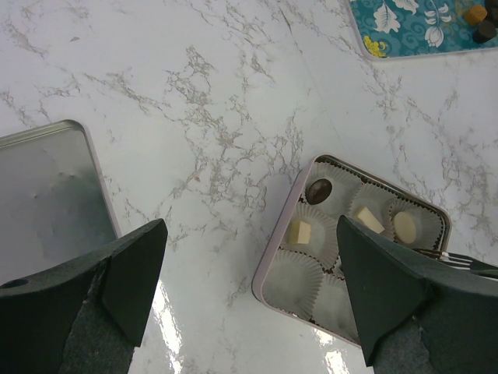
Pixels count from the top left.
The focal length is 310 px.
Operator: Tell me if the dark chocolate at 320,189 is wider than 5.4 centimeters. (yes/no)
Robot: no
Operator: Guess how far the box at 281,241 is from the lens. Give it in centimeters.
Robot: approx. 31.8 centimeters
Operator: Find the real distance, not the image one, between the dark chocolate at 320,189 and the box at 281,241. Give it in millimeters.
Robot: approx. 93 millimeters
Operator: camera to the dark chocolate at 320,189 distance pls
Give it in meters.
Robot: approx. 0.374 meters
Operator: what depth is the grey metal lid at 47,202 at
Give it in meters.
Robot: approx. 0.345 meters
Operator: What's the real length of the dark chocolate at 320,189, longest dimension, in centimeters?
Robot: approx. 3.7 centimeters
